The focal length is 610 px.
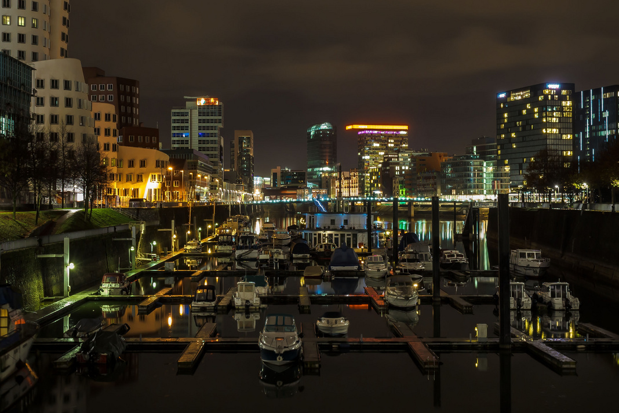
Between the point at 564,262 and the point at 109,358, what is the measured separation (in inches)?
2316

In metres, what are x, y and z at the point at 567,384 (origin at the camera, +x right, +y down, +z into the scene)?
(11.21, 7.69, 27.55)

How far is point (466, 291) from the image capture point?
179 feet

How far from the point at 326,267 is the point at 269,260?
714 centimetres

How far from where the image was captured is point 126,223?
72.3 meters

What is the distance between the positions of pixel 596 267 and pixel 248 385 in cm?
4716

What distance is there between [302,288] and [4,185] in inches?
1374

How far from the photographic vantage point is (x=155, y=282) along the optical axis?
58.4m

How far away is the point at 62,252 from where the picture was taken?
4730 cm

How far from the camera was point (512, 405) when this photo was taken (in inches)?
977

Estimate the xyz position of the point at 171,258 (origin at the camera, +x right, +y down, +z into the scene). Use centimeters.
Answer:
(-1602, 598, 7124)

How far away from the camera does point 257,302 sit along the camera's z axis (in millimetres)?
45005

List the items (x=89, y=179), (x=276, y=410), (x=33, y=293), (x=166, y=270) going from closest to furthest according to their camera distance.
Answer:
(x=276, y=410) < (x=33, y=293) < (x=166, y=270) < (x=89, y=179)

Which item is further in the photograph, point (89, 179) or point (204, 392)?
point (89, 179)

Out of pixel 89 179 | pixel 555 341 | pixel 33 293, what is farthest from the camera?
pixel 89 179

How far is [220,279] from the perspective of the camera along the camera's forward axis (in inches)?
2461

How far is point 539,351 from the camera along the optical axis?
102 ft

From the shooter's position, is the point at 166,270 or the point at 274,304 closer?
the point at 274,304

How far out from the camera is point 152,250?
77.1 meters

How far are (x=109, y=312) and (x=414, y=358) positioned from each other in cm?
2244

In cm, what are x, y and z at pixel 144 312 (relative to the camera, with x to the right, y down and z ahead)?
(-1156, 734, 4297)

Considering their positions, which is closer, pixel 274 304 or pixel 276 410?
pixel 276 410

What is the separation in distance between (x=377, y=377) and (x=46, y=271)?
27813mm
